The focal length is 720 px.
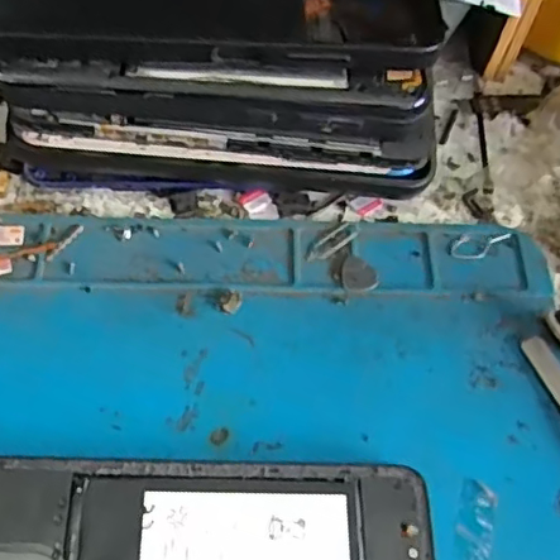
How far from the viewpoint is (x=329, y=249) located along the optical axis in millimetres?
295

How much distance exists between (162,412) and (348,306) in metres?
0.083

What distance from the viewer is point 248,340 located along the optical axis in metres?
0.273

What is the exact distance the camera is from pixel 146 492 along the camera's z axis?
23.4cm

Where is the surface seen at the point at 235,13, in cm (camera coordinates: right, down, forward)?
(-1.6, -9.6, 26.1)

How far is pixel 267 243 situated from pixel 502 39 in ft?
0.468

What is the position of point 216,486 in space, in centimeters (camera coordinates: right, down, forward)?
(-2.1, 6.9, 23.9)

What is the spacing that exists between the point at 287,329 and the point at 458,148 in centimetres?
12.2

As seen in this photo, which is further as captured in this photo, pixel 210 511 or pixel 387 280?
pixel 387 280

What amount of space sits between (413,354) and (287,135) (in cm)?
9.5

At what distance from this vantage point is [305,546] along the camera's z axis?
0.230m

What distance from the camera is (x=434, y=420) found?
0.866 feet

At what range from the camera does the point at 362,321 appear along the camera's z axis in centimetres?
28.0

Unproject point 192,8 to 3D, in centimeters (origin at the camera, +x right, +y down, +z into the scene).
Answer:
(-3.1, -9.7, 25.9)

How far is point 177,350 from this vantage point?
269mm

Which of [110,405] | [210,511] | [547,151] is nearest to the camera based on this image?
[210,511]

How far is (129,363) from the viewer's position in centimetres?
26.5

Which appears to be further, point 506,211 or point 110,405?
point 506,211

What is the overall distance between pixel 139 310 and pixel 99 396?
3.8 centimetres

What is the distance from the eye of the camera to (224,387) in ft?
0.863

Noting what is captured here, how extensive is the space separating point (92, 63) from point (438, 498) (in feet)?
0.630

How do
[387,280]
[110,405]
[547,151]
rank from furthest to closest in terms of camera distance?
[547,151] > [387,280] > [110,405]

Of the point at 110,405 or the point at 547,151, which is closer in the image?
the point at 110,405
